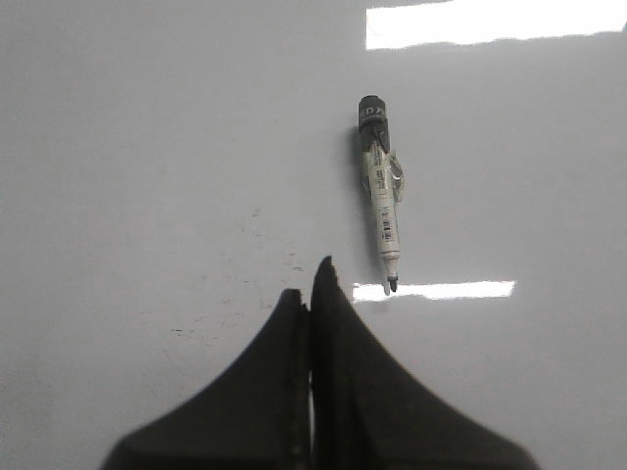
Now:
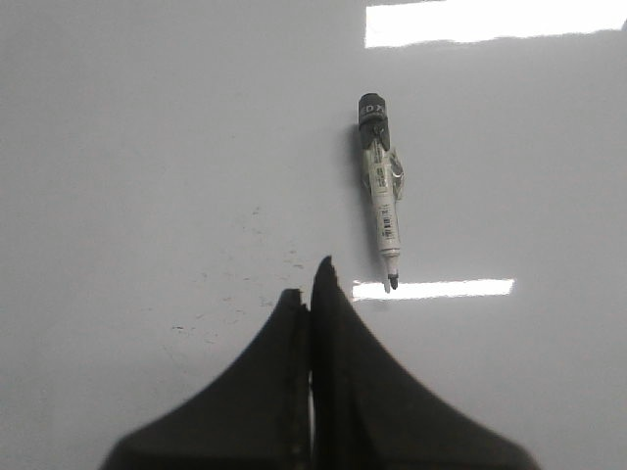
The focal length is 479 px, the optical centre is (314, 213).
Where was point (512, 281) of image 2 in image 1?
[512, 283]
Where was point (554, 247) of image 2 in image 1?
[555, 249]
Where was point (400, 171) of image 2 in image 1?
[400, 174]
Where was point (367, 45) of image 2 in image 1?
[368, 47]
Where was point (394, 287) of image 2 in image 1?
[393, 289]
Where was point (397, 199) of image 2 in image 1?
[397, 201]
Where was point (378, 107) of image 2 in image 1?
[378, 109]
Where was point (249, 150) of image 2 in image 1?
[248, 152]
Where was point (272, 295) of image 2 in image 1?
[272, 297]
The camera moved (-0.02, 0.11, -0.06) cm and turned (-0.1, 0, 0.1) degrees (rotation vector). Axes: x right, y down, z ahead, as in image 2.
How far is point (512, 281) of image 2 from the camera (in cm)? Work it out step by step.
Same point in image 1: (512, 283)
Lens distortion: small
Corrected for the turn = (512, 283) rotated by (0.1, 0, -0.1) degrees = (512, 282)
Disparity in y = 282 - 281 = 1 px, too small to triangulate
Depth ~ 33.5 cm
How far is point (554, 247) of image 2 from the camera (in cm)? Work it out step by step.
Same point in image 1: (555, 249)
Lens distortion: small
Corrected for the turn = (555, 249) rotated by (0.1, 0, -0.1) degrees = (555, 248)
Disparity in x = 555 - 554 = 1 px, too small to triangulate
Depth ~ 33.9 cm
